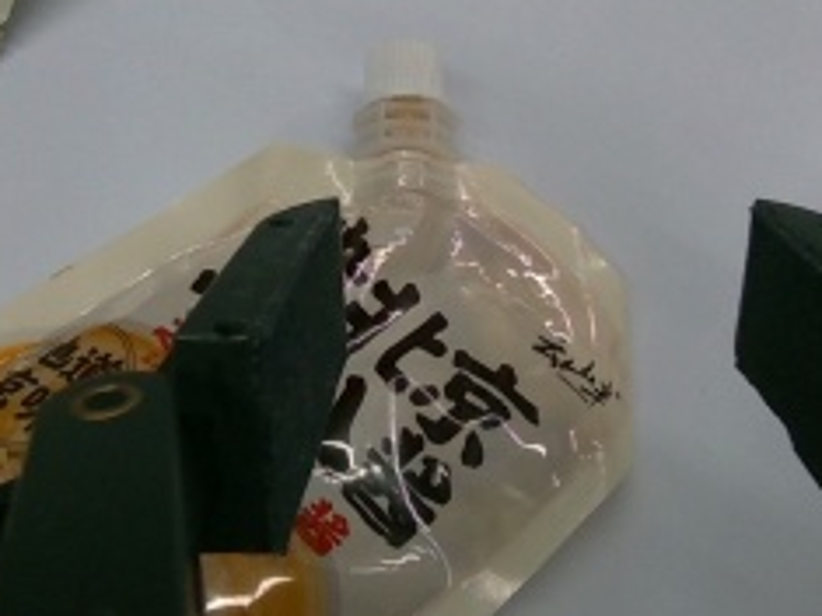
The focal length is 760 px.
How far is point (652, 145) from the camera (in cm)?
18.2
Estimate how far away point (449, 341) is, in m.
0.14
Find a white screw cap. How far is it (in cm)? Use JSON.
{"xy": [404, 75], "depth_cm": 18.1}
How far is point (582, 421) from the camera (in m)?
0.14
